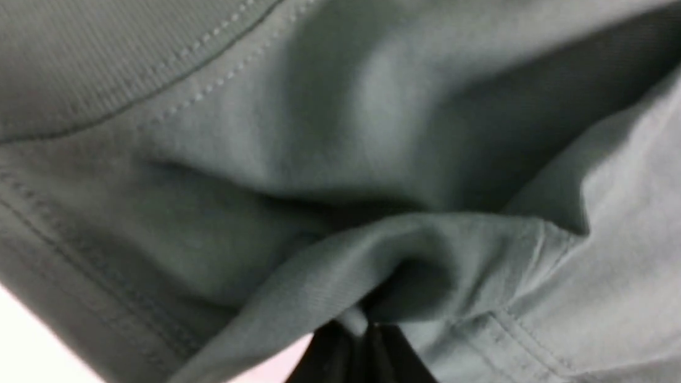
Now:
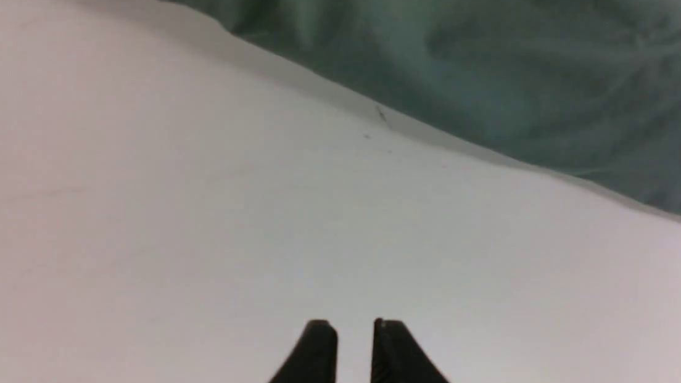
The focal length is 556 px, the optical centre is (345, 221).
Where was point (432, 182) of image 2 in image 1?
out of view
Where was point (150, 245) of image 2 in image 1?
out of view
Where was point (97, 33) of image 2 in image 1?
out of view
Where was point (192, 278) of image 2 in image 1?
out of view
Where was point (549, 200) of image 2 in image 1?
out of view
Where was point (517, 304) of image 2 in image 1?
out of view
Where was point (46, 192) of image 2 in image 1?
out of view
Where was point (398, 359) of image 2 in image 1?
on the gripper
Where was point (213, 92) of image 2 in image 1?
out of view
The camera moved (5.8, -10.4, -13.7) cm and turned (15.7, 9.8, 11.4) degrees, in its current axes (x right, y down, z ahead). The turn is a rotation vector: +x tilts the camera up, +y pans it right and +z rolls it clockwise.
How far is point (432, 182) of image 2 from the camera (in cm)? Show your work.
Match in image 1: out of view, so can't triangulate
Estimated depth ~ 27.9 cm
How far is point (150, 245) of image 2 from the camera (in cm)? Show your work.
Match in image 1: out of view, so can't triangulate
Estimated depth ~ 22.5 cm
